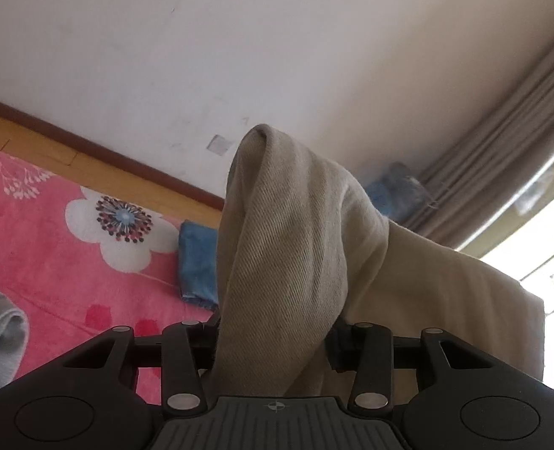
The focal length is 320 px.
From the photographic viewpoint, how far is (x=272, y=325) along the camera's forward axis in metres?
0.094

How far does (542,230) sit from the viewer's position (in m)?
1.367

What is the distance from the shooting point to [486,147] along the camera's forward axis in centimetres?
121.5

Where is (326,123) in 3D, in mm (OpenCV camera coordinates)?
(208, -434, 1294)

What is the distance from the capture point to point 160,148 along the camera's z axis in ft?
4.244

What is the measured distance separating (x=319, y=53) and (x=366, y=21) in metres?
0.220

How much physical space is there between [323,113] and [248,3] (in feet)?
1.810

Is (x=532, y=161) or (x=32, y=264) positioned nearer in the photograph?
(x=32, y=264)

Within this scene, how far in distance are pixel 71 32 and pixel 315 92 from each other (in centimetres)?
99.9

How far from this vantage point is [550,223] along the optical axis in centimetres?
132.5

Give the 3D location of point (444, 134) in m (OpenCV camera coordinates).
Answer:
(0.811, -0.447, 1.345)

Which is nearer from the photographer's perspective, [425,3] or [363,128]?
[425,3]

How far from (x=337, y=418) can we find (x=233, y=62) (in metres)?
1.204

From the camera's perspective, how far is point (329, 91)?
1.182 metres

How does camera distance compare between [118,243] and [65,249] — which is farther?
[118,243]

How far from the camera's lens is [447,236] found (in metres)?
1.325

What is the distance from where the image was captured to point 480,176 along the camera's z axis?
1.189 metres
